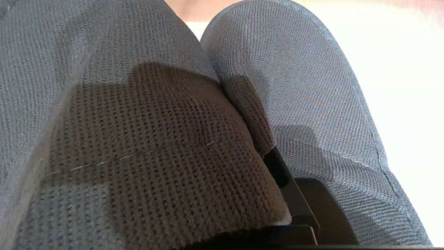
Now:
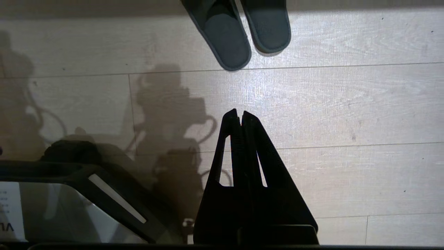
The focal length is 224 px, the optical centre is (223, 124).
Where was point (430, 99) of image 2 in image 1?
out of view
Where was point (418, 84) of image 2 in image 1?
out of view
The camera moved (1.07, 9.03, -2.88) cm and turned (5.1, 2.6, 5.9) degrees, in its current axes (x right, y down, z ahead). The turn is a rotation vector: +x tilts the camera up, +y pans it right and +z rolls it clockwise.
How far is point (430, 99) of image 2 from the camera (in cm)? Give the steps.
In image 1: out of view, so can't triangulate
Estimated depth: about 53.7 cm
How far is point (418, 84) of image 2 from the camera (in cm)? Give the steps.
In image 1: out of view, so can't triangulate
Estimated depth: about 52.9 cm
